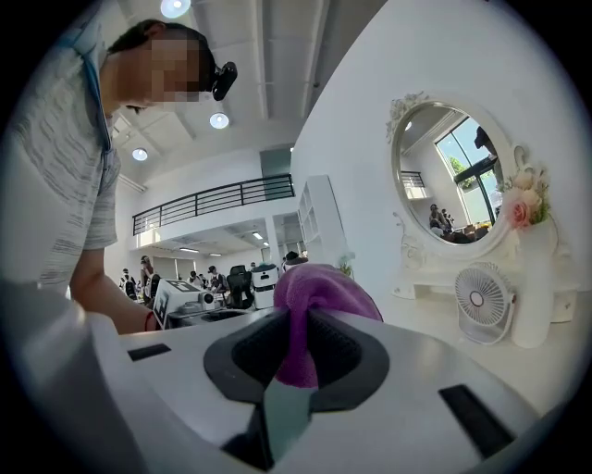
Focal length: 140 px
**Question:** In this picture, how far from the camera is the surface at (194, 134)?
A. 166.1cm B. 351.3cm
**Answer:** B.

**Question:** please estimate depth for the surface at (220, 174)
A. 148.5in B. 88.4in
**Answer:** A.

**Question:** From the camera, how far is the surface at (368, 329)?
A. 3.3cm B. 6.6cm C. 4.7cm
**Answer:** B.

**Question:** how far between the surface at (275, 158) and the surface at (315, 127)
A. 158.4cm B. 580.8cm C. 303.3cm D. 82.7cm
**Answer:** C.

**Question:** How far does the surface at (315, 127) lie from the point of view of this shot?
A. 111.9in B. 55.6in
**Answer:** B.

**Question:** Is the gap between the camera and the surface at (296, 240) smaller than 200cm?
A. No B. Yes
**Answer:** A.

